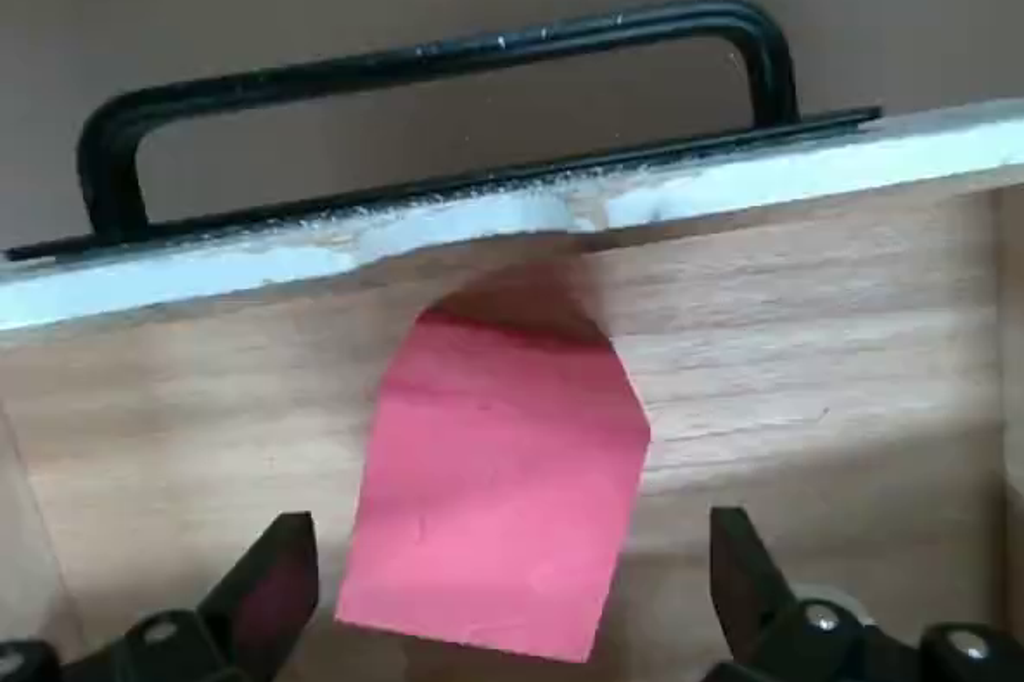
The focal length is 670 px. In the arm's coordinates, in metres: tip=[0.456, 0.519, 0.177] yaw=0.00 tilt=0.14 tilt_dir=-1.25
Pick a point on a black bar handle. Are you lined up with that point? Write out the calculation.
Black bar handle: at (116, 127)
Spot straight below the gripper: (519, 512)
Offset right in the image ≈ -0.092 m
Offset up in the image ≈ 0.088 m
Image right, in the arm's axes = (cos(yaw), sin(yaw)) = (cos(0.00), sin(0.00)) = (1.000, 0.000)
Image up, in the arm's axes = (-sin(yaw), cos(yaw)) = (0.000, 1.000)
Move = offset right × image right + offset up × image up = -0.092 × (1.000, 0.000) + 0.088 × (0.000, 1.000) = (-0.092, 0.088) m
Target = tip + move = (0.456, 0.519) + (-0.092, 0.088) = (0.364, 0.607) m
Distance to move = √((-0.092)² + 0.088²) = 0.127 m
Lined up (within 0.02 m)? 0.127 ≥ 0.02, so no
